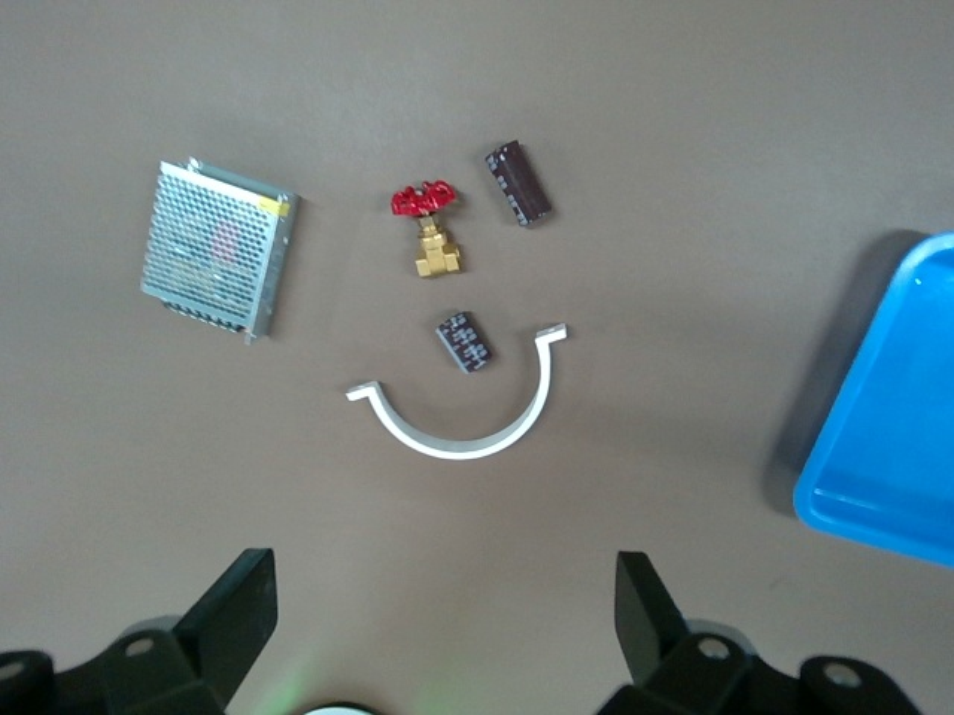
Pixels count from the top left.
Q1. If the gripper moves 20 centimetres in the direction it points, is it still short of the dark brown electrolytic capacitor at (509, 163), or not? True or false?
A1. True

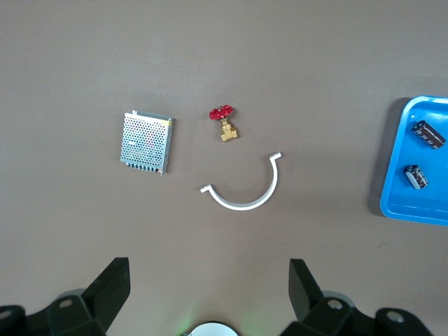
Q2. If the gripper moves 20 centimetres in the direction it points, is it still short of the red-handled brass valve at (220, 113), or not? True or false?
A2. True

